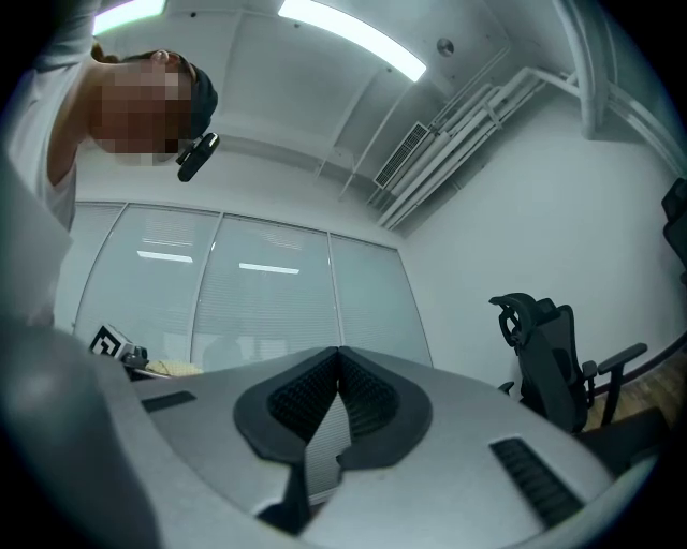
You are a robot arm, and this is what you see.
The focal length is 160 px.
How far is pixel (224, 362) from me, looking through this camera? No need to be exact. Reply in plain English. 0.8m, roughly.
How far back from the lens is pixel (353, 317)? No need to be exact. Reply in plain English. The depth is 1.4m.
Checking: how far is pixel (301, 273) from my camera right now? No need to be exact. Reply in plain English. Pixel (301, 273) sits about 1.4m away.
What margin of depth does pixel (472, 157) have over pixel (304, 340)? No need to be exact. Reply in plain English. It's 0.4m deeper.
